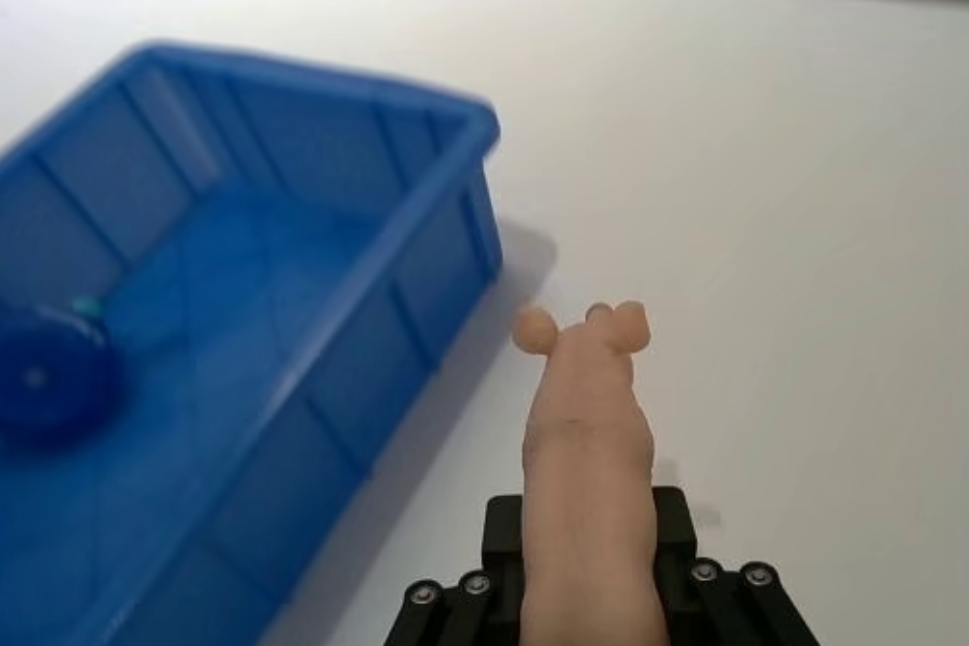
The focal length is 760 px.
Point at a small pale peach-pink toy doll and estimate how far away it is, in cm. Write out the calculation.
Pixel: (584, 423)
Edge pixels: (524, 493), (651, 488)
Size in pixels = sqrt((651 - 524)**2 + (493 - 488)**2) = 127 px
True size ~ 2.6 cm
Depth = focal length * true size / size in pixels = 760 * 2.6 / 127 = 15.6 cm
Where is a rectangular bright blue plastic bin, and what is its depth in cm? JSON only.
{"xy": [455, 211], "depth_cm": 26.6}
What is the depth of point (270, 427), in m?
0.200
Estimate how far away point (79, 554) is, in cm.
25.6
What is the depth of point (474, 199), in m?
0.271
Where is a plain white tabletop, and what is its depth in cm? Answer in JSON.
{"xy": [875, 211], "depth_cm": 31.4}
